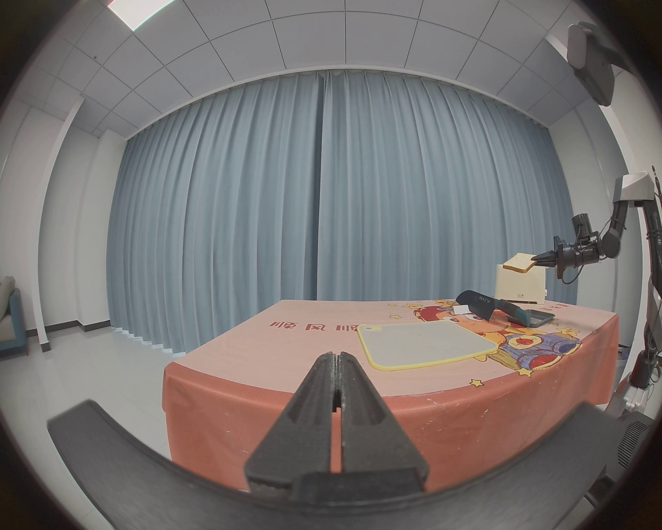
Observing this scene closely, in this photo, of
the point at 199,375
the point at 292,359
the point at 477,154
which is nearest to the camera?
the point at 199,375

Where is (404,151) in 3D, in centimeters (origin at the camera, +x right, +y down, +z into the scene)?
(56.7, -86.5, 115.6)

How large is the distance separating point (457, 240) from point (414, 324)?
3.536 feet

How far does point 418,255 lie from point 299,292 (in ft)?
2.801

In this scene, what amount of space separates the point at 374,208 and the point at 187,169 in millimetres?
1695

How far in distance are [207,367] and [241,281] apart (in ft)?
3.695

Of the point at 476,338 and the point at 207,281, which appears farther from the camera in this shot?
the point at 207,281

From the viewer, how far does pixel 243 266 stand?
1.232 metres

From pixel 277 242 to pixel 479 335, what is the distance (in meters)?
1.162

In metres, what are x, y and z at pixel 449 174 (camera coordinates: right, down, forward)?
(0.917, -0.693, 1.120)

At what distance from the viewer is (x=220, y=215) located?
1236 mm

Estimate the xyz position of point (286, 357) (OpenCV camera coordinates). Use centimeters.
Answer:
(-6.9, 14.8, 26.5)

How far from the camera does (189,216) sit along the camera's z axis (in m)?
1.257

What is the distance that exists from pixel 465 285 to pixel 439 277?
24.8 cm

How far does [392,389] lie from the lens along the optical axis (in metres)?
0.183

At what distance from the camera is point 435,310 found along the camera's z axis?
527 mm

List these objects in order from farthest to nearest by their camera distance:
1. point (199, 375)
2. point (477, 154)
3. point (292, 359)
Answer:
point (477, 154) → point (292, 359) → point (199, 375)

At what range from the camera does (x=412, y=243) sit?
3.794 ft

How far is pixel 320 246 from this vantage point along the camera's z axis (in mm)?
1155

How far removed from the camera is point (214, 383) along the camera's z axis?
0.573 feet

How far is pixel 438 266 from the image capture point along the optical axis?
3.750ft

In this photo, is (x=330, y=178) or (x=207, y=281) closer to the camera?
(x=330, y=178)

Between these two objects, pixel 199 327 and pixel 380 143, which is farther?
pixel 199 327
